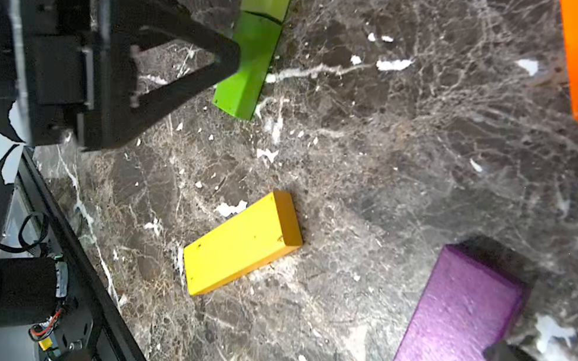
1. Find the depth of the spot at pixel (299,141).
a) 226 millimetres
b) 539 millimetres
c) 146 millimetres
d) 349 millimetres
a
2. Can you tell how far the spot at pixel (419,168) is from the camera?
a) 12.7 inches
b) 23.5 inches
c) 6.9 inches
c
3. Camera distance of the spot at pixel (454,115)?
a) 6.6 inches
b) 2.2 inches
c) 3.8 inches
a
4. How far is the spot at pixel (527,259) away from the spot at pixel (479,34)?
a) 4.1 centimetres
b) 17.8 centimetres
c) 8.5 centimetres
c
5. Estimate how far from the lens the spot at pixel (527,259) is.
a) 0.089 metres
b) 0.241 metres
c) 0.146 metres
c
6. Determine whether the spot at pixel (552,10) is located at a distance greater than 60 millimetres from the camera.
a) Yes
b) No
a
